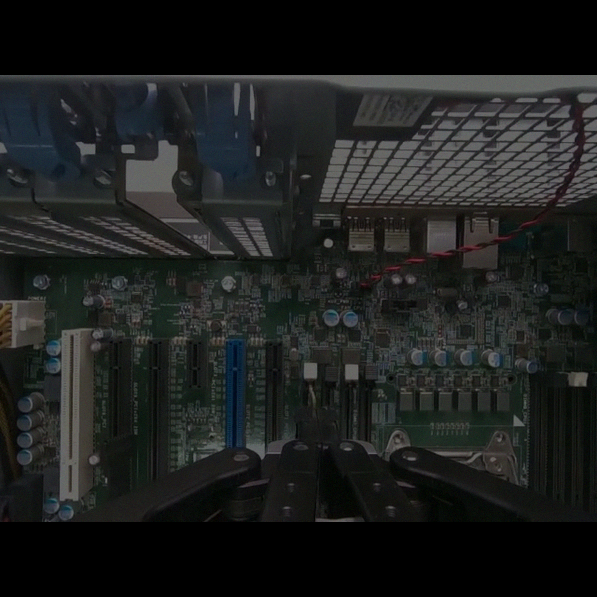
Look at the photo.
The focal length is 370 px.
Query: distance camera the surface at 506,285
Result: 0.201 meters.
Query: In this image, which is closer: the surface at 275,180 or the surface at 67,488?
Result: The surface at 275,180.
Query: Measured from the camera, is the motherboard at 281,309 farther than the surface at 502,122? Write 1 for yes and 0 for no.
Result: 1
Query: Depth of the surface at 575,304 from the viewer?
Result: 0.201 meters.
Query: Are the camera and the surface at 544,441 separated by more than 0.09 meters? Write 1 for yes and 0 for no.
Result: 1
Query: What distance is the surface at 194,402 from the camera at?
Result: 0.197 meters.
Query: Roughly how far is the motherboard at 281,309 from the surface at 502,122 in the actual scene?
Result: 0.133 meters.
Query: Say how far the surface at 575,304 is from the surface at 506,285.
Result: 0.040 meters.
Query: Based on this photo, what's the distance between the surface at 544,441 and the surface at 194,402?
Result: 0.191 meters.
